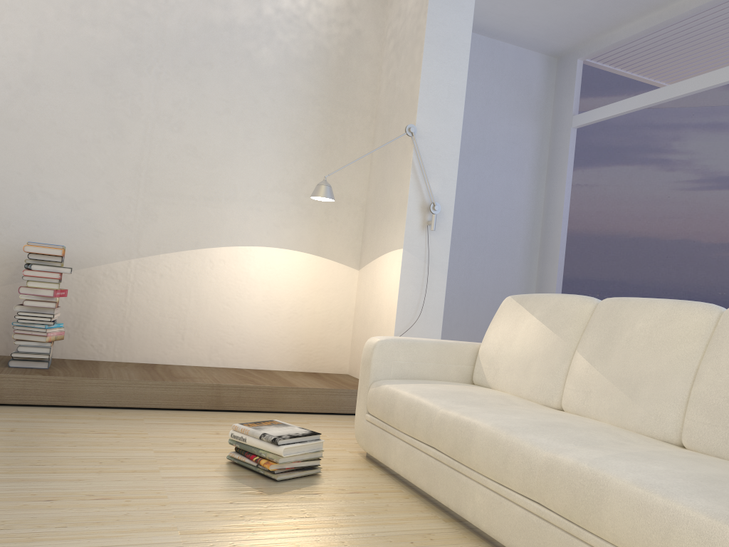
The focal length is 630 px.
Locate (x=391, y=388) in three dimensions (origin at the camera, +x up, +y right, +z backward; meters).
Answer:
(-0.51, 0.12, -2.78)

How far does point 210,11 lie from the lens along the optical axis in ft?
14.1

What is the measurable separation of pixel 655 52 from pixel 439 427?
18.2 feet

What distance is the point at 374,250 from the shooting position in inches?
178

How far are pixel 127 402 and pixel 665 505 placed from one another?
9.31 feet

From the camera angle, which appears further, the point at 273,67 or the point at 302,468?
the point at 273,67

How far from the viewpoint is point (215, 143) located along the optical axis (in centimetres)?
433

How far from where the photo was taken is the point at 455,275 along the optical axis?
645 centimetres

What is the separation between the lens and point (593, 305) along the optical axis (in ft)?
8.79

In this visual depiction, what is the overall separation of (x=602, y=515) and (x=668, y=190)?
8.77 metres

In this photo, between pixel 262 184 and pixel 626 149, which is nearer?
pixel 262 184

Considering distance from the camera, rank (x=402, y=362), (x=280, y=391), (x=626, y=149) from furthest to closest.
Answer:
(x=626, y=149), (x=280, y=391), (x=402, y=362)

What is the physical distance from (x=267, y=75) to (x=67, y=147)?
1.42 meters

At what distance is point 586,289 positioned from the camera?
9.64m

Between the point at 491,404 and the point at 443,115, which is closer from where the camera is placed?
the point at 491,404

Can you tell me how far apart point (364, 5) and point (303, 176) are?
1401mm

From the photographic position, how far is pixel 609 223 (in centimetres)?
956

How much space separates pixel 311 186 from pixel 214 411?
5.84 feet

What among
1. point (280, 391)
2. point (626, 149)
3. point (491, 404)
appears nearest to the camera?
point (491, 404)

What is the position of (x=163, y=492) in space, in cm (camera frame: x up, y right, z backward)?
(-76, -70, -219)

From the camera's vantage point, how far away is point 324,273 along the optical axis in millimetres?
4643

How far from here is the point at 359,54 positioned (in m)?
4.74

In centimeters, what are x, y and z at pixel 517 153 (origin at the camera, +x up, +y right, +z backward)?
(128, 163, -674)
